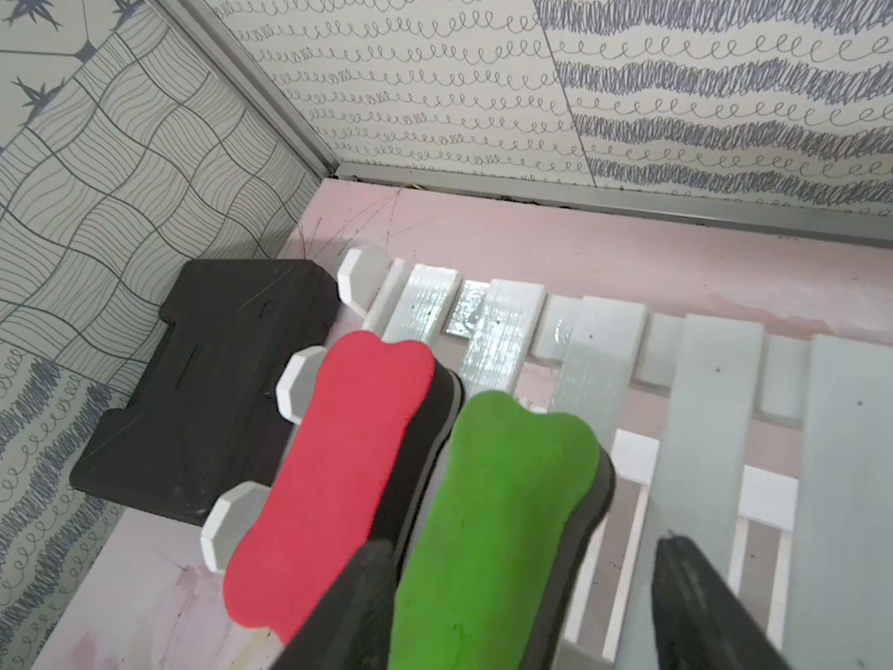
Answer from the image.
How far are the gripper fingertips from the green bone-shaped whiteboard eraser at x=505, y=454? 3.2 centimetres.
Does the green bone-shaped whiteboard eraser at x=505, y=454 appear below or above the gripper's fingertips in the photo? Above.
